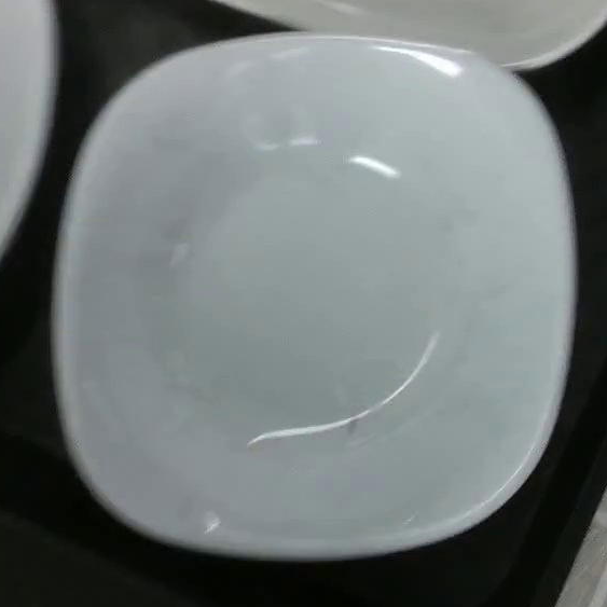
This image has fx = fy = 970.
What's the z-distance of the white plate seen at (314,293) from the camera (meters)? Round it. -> 0.26 meters.
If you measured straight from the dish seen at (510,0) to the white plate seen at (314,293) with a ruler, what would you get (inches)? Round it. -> Approximately 4 inches.
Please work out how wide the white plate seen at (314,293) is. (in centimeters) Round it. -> 12 centimeters
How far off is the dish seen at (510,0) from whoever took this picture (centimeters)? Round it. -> 26 centimeters.
